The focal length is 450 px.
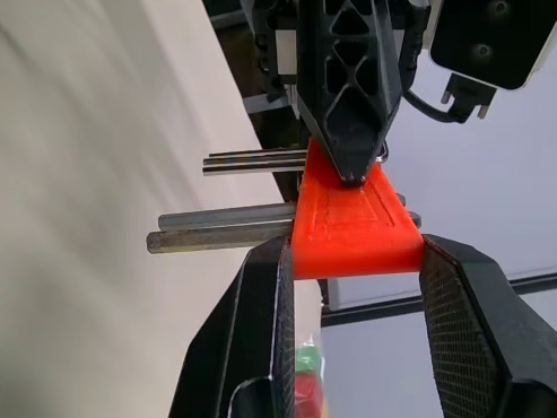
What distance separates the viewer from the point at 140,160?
0.914ft

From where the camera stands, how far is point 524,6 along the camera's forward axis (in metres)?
0.150

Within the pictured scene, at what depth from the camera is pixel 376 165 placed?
0.113 meters

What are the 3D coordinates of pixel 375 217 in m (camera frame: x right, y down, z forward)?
(0.022, 0.002, 0.101)

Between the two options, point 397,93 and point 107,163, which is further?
point 107,163

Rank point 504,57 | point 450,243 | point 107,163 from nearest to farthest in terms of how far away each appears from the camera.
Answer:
point 450,243
point 504,57
point 107,163

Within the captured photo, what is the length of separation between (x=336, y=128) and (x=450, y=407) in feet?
0.226

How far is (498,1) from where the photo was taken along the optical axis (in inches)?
6.01

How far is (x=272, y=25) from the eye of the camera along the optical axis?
0.149 meters

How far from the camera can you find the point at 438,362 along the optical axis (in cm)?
8.0

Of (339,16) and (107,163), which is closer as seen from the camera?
(339,16)

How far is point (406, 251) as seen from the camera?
94 millimetres

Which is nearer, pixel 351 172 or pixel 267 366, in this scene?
pixel 267 366

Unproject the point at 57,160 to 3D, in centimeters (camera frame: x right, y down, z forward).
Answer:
(-10.0, -2.2, 20.4)

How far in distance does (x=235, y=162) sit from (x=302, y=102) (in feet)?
0.096

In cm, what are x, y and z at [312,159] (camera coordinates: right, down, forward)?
(0.9, -1.3, 11.6)

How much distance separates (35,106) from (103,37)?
92mm

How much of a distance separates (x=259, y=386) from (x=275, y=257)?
0.030 metres

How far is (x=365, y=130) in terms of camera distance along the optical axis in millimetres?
113

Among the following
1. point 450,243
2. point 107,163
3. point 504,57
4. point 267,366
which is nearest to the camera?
point 267,366

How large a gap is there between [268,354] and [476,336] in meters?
0.031

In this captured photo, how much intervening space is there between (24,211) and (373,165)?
142 mm

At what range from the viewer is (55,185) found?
0.199 meters
